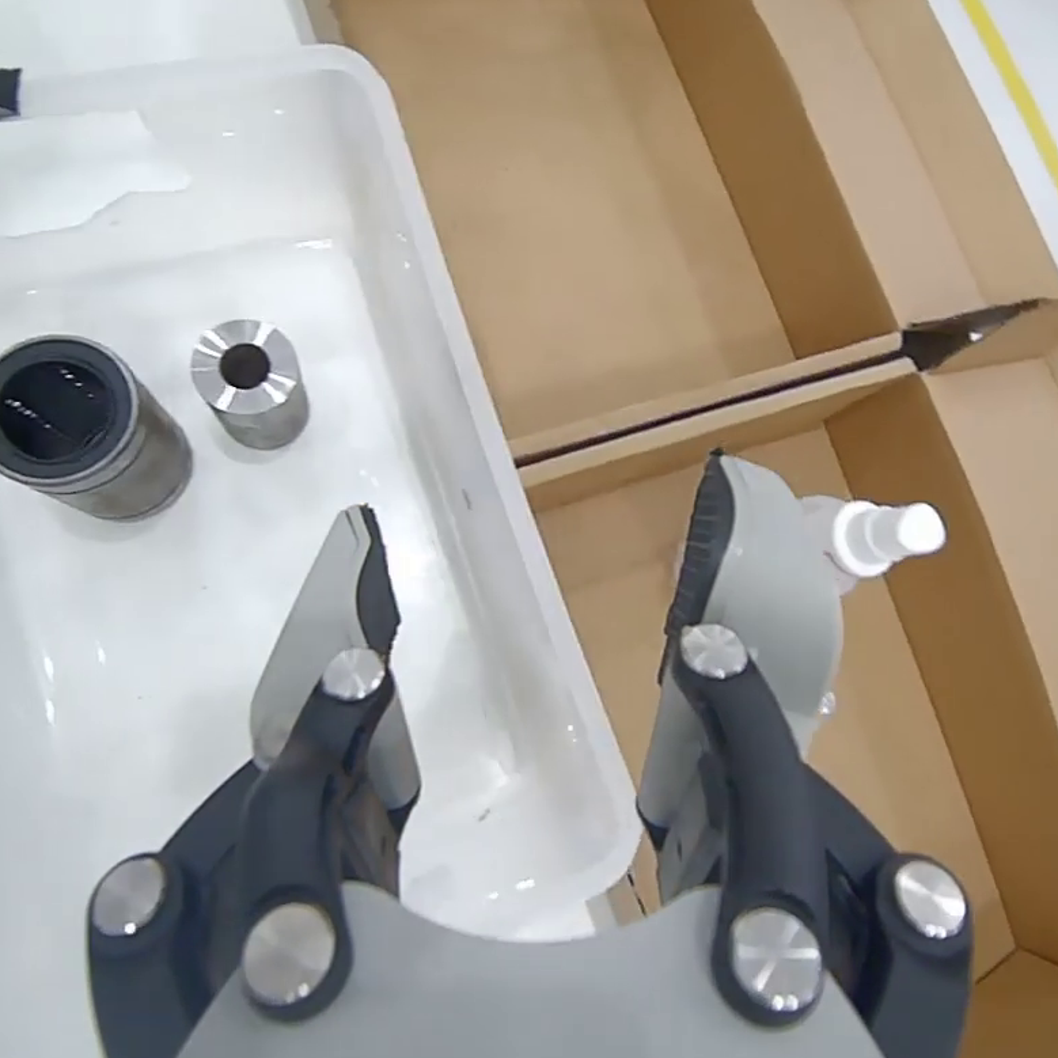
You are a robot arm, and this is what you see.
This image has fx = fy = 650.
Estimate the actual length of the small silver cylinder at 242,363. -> Roughly 53 mm.
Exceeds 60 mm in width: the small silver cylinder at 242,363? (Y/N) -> N
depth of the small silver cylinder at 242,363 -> Roughly 247 mm.
